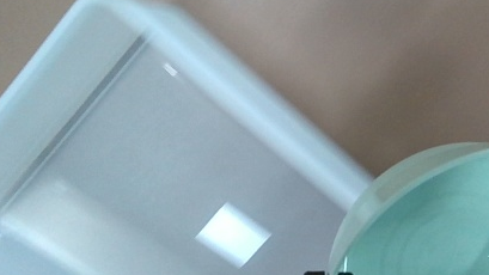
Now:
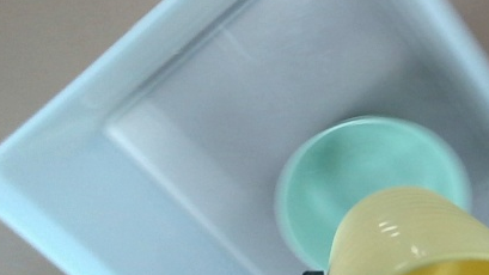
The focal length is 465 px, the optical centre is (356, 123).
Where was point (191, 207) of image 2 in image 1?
[96, 274]
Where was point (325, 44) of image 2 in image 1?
[184, 113]
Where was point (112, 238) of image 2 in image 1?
out of view
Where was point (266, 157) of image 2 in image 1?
[154, 219]
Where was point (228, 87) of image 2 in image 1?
[107, 163]
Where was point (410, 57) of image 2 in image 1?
hidden
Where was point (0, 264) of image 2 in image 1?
out of view
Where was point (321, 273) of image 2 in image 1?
on the gripper
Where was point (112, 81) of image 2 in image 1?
out of view
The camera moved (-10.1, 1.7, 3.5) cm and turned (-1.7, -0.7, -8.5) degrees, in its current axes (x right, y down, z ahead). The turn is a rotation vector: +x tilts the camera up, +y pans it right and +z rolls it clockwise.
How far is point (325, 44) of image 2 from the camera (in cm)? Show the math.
In image 1: (184, 113)
Lens distortion: small
Without the rotation = (184, 113) rotated by (1.7, 0.7, 8.5) degrees = (194, 74)
Parallax in x = 194 − 325 = -131 px
Pixels from centre = 194 − 356 = -162 px
Depth = (focal length × move right − pixels from centre × move ahead) / parallax = (465 × (-10.1) − (-162) × 3.5) / (-131) = (-4696.5 − (-567)) / (-131) = -4129.5 / (-131) = 31.5 cm
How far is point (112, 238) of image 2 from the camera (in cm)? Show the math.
In image 1: out of view, so can't triangulate
Depth ≈ 29.0 cm
